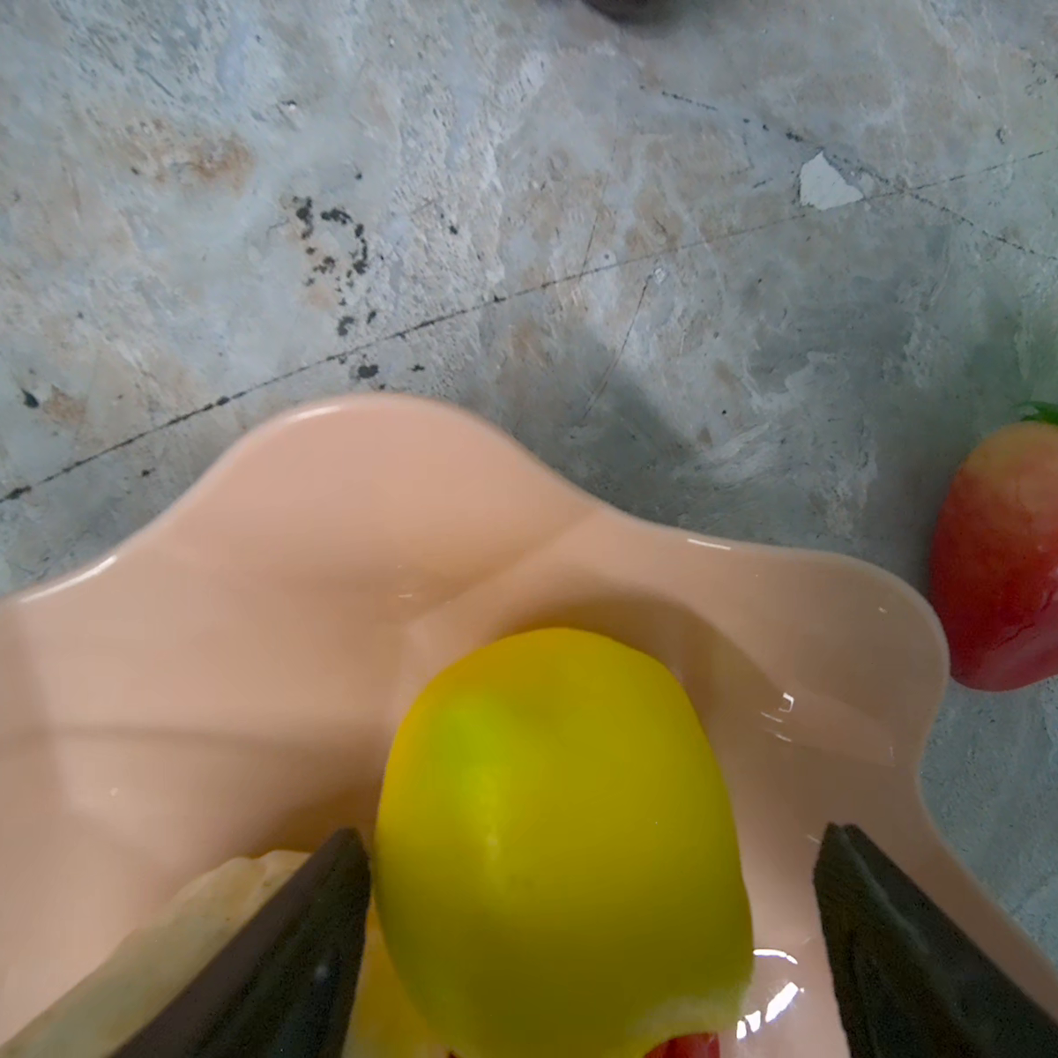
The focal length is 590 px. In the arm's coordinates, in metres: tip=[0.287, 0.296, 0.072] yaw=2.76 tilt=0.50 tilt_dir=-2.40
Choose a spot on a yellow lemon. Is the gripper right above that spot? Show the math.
Yellow lemon: pixel (547, 825)
Going straight down, the gripper lands at: (585, 860)
Gap right in the image ≈ -0.007 m
Gap up in the image ≈ 0.008 m
Image right, in the arm's axes = (cos(yaw), sin(yaw)) = (cos(2.76), sin(2.76)) = (-0.928, 0.372)
Image up, in the arm's axes = (-sin(yaw), cos(yaw)) = (-0.372, -0.928)
Move = gap right × image right + gap up × image up = -0.007 × (-0.928, 0.372) + 0.008 × (-0.372, -0.928) = (0.004, -0.010) m
Target = tip + move = (0.287, 0.296) + (0.004, -0.010) = (0.291, 0.286) m
Length of the move = √(0.004² + (-0.010)²) = 0.011 m
Lined up (within 0.02 m)? 0.011 < 0.02, so yes
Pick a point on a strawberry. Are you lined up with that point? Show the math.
Strawberry: pixel (1049, 558)
Going straight down, the gripper lands at: (585, 860)
Gap right in the image ≈ 0.124 m
Gap up in the image ≈ 0.040 m
Image right, in the arm's axes = (cos(yaw), sin(yaw)) = (cos(2.76), sin(2.76)) = (-0.928, 0.372)
Image up, in the arm's axes = (-sin(yaw), cos(yaw)) = (-0.372, -0.928)
Move = gap right × image right + gap up × image up = 0.124 × (-0.928, 0.372) + 0.040 × (-0.372, -0.928) = (-0.130, 0.009) m
Target = tip + move = (0.287, 0.296) + (-0.130, 0.009) = (0.157, 0.305) m
Length of the move = √((-0.130)² + 0.009²) = 0.130 m
Lined up (within 0.02 m)? 0.130 ≥ 0.02, so no
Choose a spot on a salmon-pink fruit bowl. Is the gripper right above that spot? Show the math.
Salmon-pink fruit bowl: pixel (181, 642)
Going straight down, the gripper lands at: (585, 860)
Gap right in the image ≈ -0.065 m
Gap up in the image ≈ 0.032 m
Image right, in the arm's axes = (cos(yaw), sin(yaw)) = (cos(2.76), sin(2.76)) = (-0.928, 0.372)
Image up, in the arm's axes = (-sin(yaw), cos(yaw)) = (-0.372, -0.928)
Move = gap right × image right + gap up × image up = -0.065 × (-0.928, 0.372) + 0.032 × (-0.372, -0.928) = (0.048, -0.054) m
Target = tip + move = (0.287, 0.296) + (0.048, -0.054) = (0.335, 0.242) m
Length of the move = √(0.048² + (-0.054)²) = 0.072 m
Lined up (within 0.02 m)? 0.072 ≥ 0.02, so no
